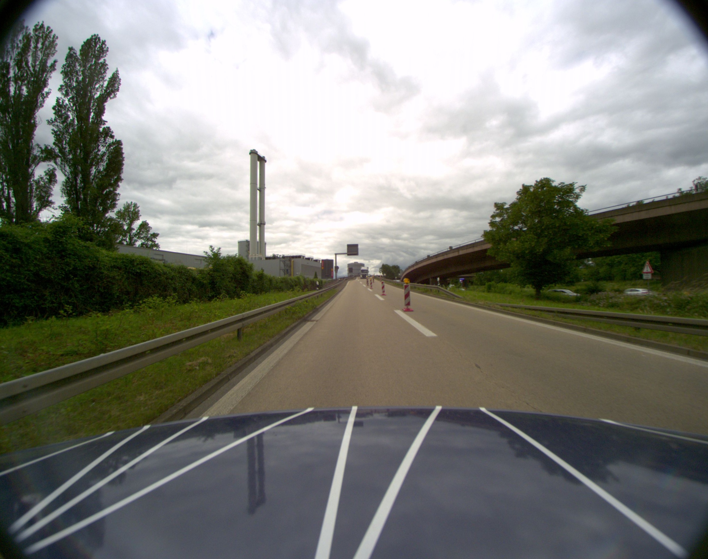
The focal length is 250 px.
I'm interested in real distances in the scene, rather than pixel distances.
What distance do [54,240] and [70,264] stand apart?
0.83 metres

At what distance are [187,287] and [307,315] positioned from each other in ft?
24.6

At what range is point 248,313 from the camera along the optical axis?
10.6 metres

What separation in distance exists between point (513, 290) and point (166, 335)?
883 inches

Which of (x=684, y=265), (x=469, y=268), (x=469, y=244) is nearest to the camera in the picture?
(x=684, y=265)

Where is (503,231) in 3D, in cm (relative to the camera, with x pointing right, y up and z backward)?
(977, 336, -1646)

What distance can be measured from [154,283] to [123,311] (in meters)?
1.74

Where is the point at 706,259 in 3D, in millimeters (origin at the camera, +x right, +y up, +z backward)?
(28330, 1800, -20073)

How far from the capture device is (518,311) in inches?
382

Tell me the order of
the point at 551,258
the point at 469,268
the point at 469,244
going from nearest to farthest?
the point at 551,258
the point at 469,244
the point at 469,268

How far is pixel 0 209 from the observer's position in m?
27.5

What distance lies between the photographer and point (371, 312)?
12099 millimetres

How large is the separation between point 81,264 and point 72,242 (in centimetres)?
78

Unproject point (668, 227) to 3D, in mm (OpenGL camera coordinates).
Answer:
(26757, 4672, -21245)

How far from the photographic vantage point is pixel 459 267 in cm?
4303

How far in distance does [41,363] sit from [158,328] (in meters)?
3.78

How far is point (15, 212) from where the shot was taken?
3220 cm

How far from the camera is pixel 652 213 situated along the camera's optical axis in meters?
19.3

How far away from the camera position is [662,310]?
911 cm

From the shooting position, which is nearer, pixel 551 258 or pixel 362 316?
pixel 362 316

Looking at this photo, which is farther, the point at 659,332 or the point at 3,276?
the point at 3,276

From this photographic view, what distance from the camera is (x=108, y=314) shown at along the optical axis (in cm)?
951

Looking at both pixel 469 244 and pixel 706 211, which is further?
pixel 469 244
